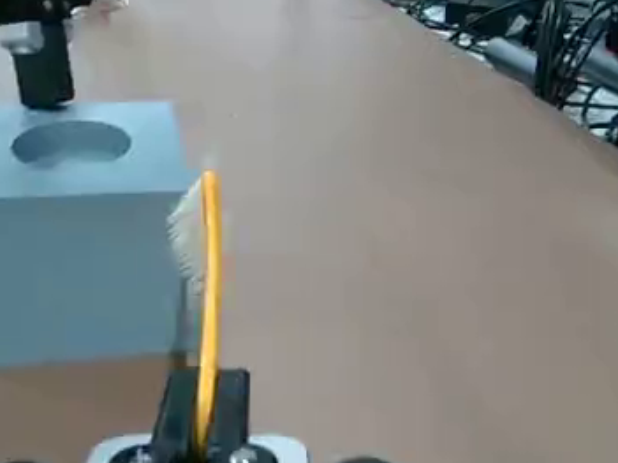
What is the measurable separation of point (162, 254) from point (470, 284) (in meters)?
0.169

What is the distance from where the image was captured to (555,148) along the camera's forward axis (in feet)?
1.720

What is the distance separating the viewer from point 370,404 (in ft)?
0.911

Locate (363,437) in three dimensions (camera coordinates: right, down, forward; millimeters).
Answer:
(20, 76, 262)

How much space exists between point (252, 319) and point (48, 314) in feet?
0.305

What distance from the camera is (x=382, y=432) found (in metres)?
0.266

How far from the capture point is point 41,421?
0.824 feet

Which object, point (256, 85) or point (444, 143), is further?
point (256, 85)

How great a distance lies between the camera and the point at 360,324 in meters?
0.319

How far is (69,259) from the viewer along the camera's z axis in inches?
9.86

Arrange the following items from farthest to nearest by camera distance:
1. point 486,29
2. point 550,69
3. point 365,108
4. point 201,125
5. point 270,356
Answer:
1. point 486,29
2. point 550,69
3. point 365,108
4. point 201,125
5. point 270,356

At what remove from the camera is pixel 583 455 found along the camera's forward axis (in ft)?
0.875

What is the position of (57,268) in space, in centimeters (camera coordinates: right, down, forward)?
(-9.5, 1.4, 25.1)

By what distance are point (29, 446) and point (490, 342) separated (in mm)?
197

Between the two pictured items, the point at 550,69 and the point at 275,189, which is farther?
the point at 550,69

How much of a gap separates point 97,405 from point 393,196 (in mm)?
235

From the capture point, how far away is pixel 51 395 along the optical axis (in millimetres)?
262

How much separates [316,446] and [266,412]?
24 millimetres

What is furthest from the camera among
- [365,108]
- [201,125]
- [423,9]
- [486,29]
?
[423,9]

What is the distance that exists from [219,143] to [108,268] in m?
0.239

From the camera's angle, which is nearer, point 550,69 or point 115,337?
point 115,337

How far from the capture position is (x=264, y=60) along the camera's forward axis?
2.185 feet

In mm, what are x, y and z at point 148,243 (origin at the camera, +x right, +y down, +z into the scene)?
(-61, 5, 255)
